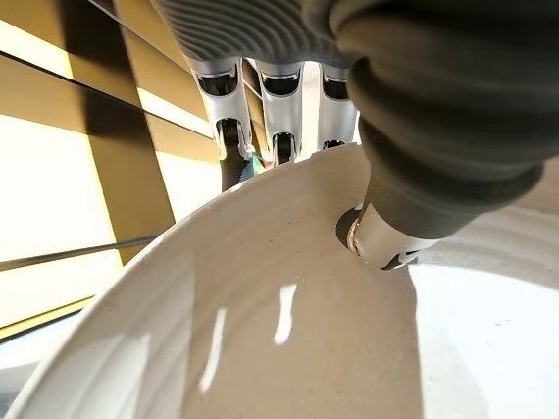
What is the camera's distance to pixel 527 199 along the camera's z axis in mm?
104

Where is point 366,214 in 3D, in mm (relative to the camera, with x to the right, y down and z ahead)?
(27, 2, 92)

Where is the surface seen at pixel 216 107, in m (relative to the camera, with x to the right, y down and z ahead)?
(-0.026, -0.042, 0.130)

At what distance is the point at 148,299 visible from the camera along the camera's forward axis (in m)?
0.089

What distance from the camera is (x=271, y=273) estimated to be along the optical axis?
112 millimetres

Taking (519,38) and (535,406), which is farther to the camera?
(535,406)

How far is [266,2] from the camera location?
0.072 metres

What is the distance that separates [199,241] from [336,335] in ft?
0.190

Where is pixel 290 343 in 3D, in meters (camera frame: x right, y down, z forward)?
(0.004, 0.046, 0.105)

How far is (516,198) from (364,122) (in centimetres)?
3.7

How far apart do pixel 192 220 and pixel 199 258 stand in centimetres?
1.3

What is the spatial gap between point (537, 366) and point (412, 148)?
0.304 ft

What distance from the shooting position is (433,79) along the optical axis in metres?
0.052

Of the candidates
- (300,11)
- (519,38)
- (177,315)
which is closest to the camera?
(519,38)

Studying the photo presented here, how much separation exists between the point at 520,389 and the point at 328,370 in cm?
6.2

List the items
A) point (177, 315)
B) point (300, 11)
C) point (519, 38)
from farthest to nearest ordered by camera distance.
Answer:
point (177, 315) > point (300, 11) > point (519, 38)

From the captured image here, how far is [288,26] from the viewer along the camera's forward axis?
0.079 m

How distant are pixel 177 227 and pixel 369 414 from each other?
0.083 m

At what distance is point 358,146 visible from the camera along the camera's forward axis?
11.0cm

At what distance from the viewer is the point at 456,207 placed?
66mm

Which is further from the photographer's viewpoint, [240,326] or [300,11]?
[240,326]

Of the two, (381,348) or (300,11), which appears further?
(381,348)

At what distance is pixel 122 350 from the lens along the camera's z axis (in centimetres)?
8.3
